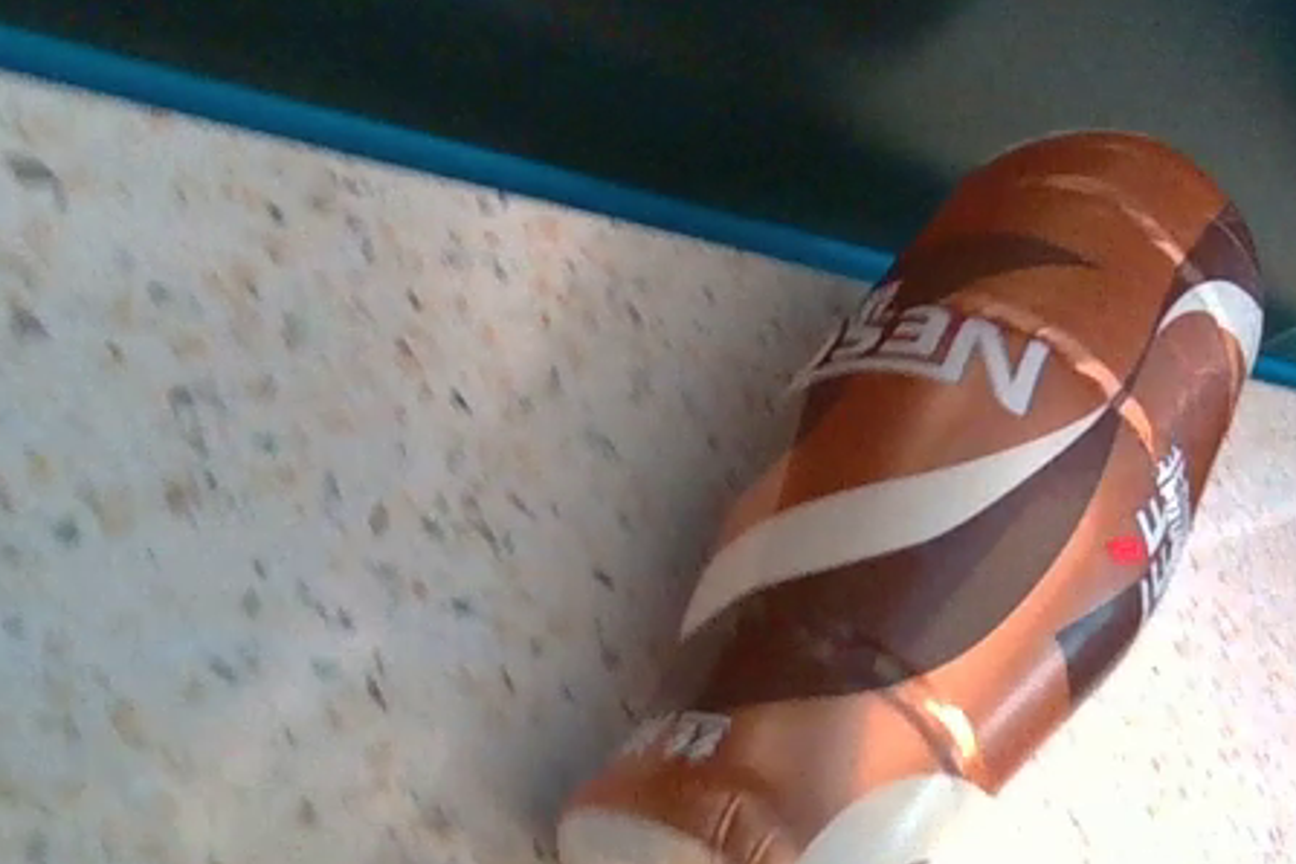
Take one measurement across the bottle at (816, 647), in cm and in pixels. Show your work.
Real size ≈ 4.1 cm
Opposite edges: (701, 582), (1019, 762)
Size in pixels = √((1019 − 701)² + (762 − 582)²) = 365 px
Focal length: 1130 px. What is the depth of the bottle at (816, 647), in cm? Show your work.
Depth = focal length × real size ÷ size in pixels = 1130 × 4.1 ÷ 365 = 12.7 cm
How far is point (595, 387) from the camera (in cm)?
15.7
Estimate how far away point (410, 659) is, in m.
0.124
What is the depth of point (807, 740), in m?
0.114
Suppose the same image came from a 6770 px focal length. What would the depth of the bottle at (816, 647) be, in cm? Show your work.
Depth = focal length × real size ÷ size in pixels = 6770 × 4.1 ÷ 365 = 76.0 cm
